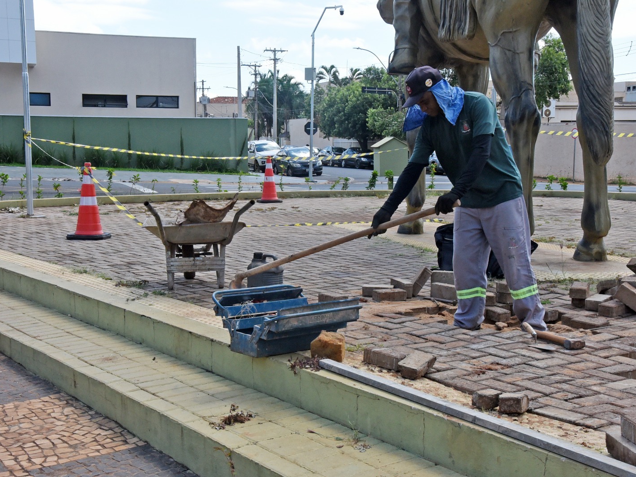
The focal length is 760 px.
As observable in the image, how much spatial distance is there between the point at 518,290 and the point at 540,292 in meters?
1.46

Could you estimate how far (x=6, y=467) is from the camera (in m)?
4.10

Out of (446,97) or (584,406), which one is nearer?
(584,406)

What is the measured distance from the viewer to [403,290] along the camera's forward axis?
6.35 metres

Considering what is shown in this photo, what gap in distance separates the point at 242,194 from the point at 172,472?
13269 mm

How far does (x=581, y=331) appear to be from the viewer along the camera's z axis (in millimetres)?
5297

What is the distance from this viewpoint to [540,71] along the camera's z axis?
142 ft

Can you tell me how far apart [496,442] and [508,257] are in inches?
87.1

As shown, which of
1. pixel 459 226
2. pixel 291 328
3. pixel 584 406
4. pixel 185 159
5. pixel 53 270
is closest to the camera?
pixel 584 406

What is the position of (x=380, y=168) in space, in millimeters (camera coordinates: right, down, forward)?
(1916, -2165, 23526)

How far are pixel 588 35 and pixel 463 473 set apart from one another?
4.54 m

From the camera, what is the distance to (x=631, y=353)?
15.1ft

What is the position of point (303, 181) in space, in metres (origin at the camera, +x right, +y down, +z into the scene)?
(-0.55, -2.11, 28.28)

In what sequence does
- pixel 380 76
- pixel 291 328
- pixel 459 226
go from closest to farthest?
pixel 291 328
pixel 459 226
pixel 380 76

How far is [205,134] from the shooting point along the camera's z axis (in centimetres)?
3266

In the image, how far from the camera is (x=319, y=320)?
4.57 metres

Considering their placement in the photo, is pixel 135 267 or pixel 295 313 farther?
pixel 135 267

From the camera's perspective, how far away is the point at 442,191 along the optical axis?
58.9ft

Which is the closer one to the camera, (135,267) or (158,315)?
(158,315)

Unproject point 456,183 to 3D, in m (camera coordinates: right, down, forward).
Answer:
(0.92, -0.36, 5.05)

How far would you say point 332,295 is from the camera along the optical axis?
19.8 feet

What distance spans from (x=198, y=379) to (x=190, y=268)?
235 centimetres

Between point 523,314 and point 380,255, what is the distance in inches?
154
